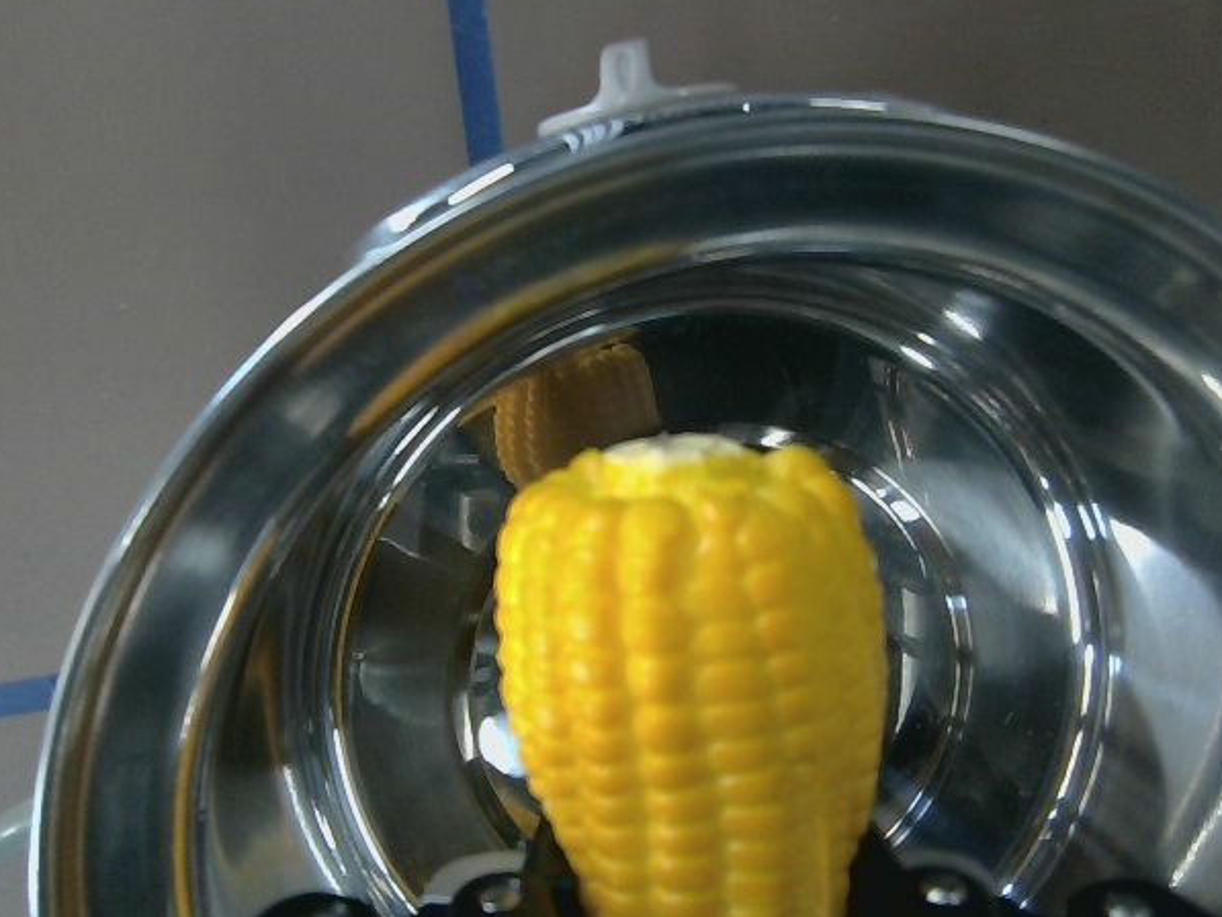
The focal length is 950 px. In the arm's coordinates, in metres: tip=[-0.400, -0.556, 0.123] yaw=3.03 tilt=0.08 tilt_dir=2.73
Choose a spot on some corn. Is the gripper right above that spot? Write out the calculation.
Corn: at (690, 656)
Where the gripper would land: (690, 809)
Error right in the picture ≈ -0.005 m
Error up in the picture ≈ 0.040 m
Picture right, in the arm's axes = (cos(yaw), sin(yaw)) = (cos(3.03), sin(3.03)) = (-0.994, 0.111)
Picture up, in the arm's axes = (-sin(yaw), cos(yaw)) = (-0.111, -0.994)
Move = error right × picture right + error up × picture up = -0.005 × (-0.994, 0.111) + 0.040 × (-0.111, -0.994) = (0.001, -0.040) m
Goal = tip + move = (-0.400, -0.556) + (0.001, -0.040) = (-0.399, -0.596) m
Distance to move = √(0.001² + (-0.040)²) = 0.040 m
Lined up (within 0.02 m)? 0.040 ≥ 0.02, so no
